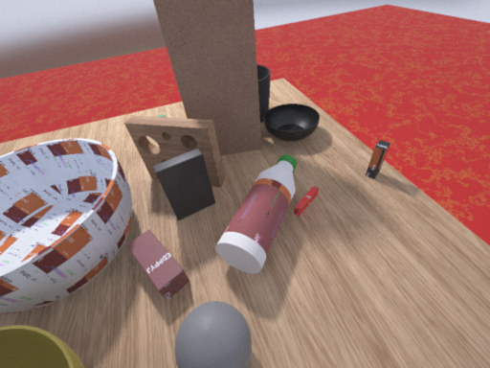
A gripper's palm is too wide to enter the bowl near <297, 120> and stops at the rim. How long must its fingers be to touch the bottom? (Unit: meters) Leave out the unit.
0.035

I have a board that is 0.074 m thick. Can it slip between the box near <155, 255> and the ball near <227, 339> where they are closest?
No

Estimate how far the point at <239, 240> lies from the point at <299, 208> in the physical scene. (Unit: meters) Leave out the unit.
0.113

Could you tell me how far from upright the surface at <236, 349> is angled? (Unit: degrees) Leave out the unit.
40

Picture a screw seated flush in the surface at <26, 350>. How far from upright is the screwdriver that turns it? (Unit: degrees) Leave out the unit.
68

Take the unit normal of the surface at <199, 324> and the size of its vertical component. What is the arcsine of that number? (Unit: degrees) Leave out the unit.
74

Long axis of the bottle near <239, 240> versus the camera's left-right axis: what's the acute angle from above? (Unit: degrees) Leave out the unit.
65

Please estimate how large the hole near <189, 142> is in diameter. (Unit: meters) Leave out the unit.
0.025

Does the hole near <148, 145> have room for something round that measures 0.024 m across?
Yes

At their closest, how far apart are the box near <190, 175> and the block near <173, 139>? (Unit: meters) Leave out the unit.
0.023

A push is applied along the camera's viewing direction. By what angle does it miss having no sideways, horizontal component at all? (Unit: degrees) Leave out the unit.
46

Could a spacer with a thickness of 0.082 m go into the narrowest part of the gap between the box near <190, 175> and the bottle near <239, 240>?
No

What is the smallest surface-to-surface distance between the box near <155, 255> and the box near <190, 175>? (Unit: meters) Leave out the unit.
0.040

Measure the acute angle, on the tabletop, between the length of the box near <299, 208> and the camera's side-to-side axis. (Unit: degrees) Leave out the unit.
49

